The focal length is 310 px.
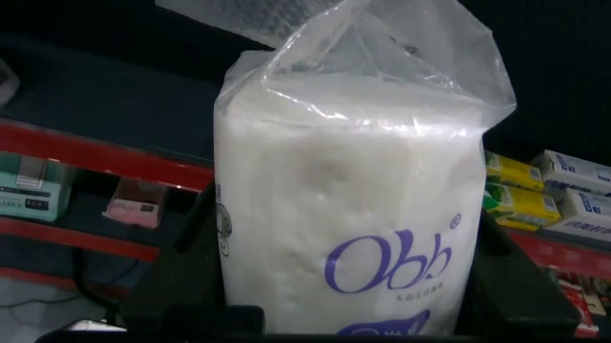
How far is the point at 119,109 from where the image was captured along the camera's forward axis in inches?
15.29

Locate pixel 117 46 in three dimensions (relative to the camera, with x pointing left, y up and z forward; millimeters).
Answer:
(252, 171, 418)

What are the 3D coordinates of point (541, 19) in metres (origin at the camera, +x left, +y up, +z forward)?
(-0.294, 0.191, 0.386)

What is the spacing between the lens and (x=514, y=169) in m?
0.426

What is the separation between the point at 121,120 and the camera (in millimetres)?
381

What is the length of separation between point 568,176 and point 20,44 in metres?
0.756

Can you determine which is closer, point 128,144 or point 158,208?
point 128,144

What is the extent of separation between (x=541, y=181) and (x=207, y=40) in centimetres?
49.8

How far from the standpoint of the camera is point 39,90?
0.379 m

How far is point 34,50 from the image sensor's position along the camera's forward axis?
0.402m

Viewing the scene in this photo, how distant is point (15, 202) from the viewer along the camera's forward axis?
2.197ft

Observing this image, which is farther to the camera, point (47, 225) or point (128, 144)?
point (47, 225)

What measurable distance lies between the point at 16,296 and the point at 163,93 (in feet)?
3.057

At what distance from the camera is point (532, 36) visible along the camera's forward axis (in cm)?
40.2

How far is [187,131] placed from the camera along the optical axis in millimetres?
393

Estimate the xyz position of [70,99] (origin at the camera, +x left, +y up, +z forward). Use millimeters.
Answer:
(288, 90, 381)

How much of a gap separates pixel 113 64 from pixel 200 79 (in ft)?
0.378

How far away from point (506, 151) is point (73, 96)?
0.604 meters

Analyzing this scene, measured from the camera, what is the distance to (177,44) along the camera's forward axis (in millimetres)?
418

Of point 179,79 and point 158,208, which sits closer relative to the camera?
point 179,79

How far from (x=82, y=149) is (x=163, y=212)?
385mm
